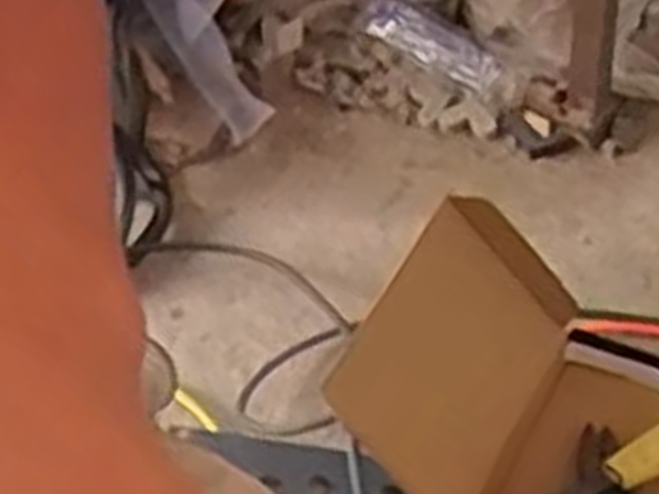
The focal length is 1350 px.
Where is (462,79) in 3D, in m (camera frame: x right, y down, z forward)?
(0.119, -0.148, 1.190)

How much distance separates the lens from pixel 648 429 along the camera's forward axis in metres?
0.946

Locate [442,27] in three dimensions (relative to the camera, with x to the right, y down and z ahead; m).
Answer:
(0.102, -0.197, 1.204)

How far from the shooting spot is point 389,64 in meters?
1.220

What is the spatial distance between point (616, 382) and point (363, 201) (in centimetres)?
28.1

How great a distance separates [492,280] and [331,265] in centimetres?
16.9

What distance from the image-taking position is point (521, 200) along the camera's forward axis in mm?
1142

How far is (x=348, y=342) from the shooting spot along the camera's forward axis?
1.005 meters

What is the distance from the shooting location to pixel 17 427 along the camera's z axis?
0.259 metres

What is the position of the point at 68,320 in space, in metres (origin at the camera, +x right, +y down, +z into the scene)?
(-0.053, 0.015, 0.286)

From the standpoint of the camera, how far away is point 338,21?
4.085ft

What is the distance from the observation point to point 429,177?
3.844 ft

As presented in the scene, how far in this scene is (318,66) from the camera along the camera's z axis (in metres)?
1.236

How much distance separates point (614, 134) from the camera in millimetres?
1176
